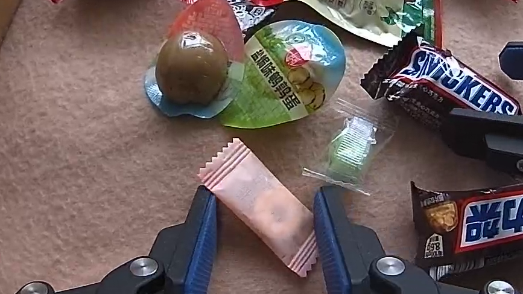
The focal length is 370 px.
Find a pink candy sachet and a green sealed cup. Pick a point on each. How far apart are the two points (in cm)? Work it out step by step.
Pink candy sachet: pixel (268, 207), depth ≈ 11.6 cm
Green sealed cup: pixel (292, 80), depth ≈ 12.5 cm
Gap across the image ≈ 4.2 cm
Depth gap = 12.5 - 11.6 = 0.9 cm
Total distance = √(gap across the image² + depth gap²) = √(4.2² + 0.9²) = 4.3 cm
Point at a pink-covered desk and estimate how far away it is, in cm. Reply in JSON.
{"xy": [45, 159], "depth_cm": 12.1}
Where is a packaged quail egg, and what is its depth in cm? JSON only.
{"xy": [193, 68], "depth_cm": 12.7}
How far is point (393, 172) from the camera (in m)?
0.13
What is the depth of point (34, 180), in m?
0.12
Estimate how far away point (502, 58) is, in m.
0.15
